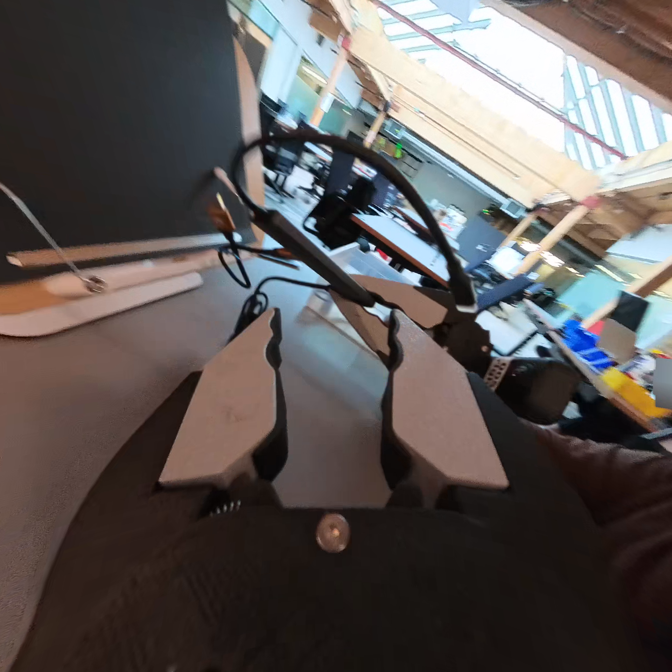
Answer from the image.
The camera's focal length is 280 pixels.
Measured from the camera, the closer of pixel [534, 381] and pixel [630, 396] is pixel [534, 381].
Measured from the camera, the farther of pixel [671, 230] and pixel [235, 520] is pixel [671, 230].
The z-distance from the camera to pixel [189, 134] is 0.27 m.
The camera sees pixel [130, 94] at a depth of 0.21 m.
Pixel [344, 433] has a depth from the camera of 0.34 m.
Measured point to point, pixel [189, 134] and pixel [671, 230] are 7.64 m apart.
